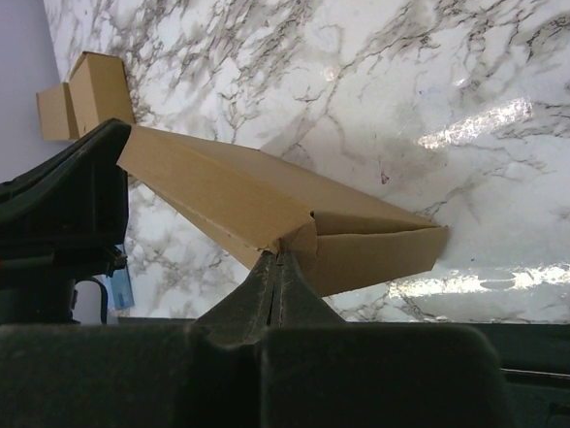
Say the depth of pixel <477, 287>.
~24.1 centimeters
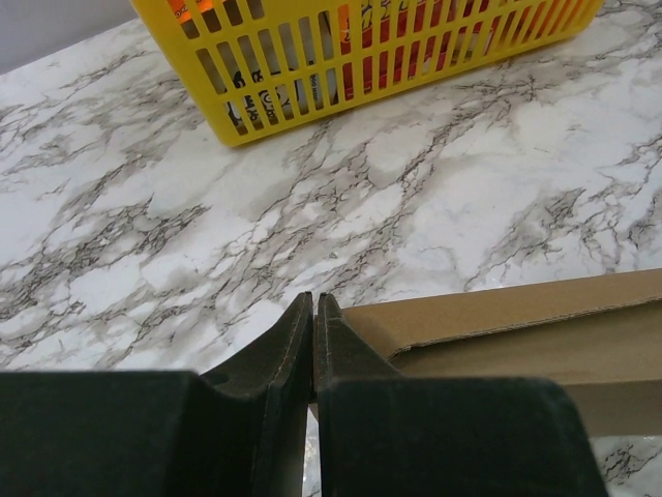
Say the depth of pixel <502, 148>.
~34.9 centimeters
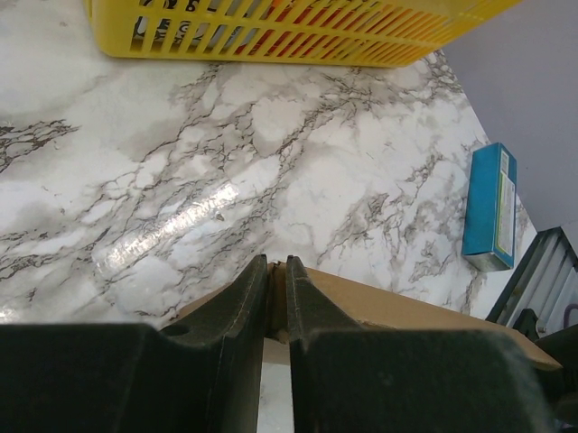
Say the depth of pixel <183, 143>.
~28.3 centimeters
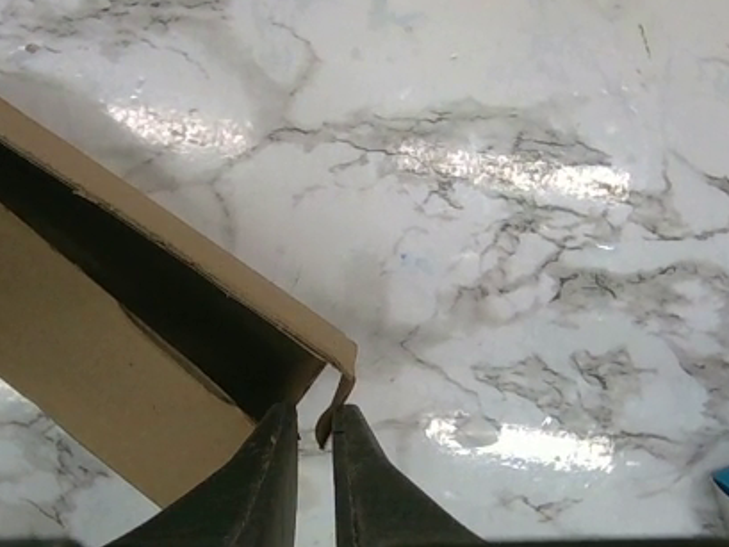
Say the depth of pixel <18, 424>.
~28.3 centimeters
